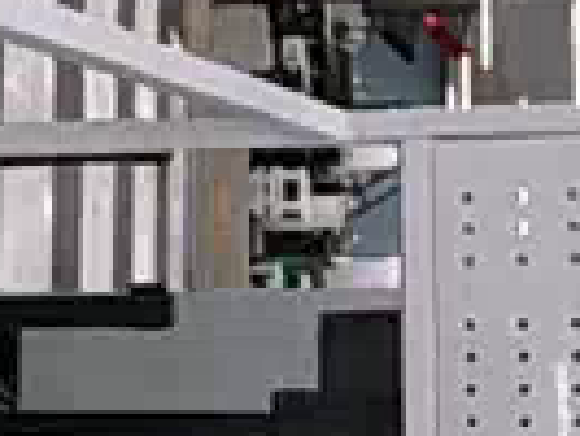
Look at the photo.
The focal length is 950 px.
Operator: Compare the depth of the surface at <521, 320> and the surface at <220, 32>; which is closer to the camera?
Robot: the surface at <521, 320>
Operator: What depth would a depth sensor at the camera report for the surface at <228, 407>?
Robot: ~213cm
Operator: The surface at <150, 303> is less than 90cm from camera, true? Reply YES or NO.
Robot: NO
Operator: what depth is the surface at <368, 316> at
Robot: ~152cm
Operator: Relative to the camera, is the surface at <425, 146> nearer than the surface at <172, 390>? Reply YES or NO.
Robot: YES
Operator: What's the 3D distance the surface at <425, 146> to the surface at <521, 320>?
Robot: ~10cm
